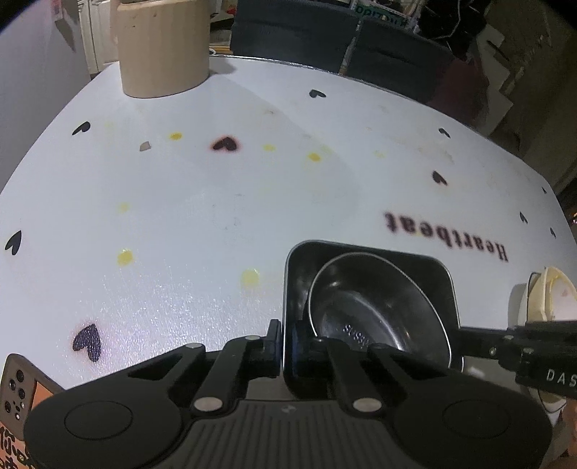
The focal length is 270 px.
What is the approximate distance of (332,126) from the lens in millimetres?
323

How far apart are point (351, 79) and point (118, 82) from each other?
0.42m

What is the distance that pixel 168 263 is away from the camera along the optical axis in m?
0.20

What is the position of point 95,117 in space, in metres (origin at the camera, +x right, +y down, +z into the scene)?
(-0.269, -0.206, 0.262)

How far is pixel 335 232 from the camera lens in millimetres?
246

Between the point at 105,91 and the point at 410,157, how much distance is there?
0.49m

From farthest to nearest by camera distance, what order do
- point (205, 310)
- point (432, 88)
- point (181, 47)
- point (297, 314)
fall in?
point (432, 88)
point (181, 47)
point (205, 310)
point (297, 314)

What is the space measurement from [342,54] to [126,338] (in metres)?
0.87

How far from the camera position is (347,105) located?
1.185 ft

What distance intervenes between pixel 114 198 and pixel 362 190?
0.26 m

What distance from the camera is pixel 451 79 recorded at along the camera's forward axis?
4.067ft

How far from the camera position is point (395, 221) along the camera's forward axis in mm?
269

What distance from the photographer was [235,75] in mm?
349

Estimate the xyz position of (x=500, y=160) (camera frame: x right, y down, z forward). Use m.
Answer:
(0.483, -0.237, 0.435)

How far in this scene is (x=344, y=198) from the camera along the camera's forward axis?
0.27 meters

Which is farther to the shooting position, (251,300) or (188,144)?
(188,144)

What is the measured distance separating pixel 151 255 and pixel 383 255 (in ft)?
0.59

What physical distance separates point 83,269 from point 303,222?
20.3 centimetres

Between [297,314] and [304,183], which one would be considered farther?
[304,183]

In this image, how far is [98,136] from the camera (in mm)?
247

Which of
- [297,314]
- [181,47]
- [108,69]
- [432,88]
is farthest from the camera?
[432,88]

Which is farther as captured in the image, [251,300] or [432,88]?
[432,88]

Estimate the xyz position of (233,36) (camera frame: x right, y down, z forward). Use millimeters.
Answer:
(-180, -744, 633)
